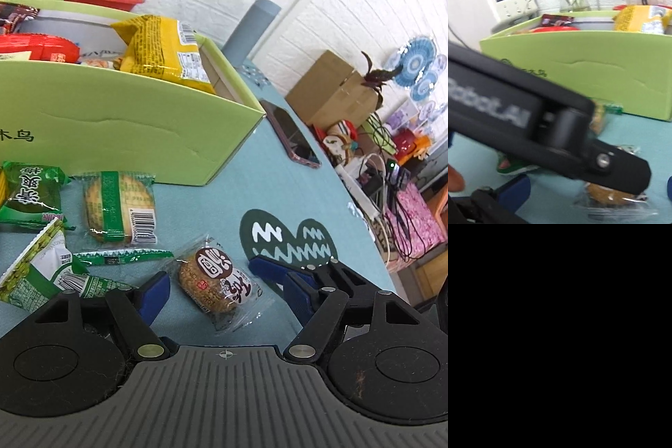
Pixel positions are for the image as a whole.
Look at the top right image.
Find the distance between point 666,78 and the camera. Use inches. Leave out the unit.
6.8
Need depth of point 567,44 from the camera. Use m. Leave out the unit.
0.217
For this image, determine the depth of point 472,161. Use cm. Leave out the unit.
21.4
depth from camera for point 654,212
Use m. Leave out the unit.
0.125
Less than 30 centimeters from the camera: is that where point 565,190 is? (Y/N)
Y
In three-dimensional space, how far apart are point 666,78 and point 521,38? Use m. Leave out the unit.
0.176
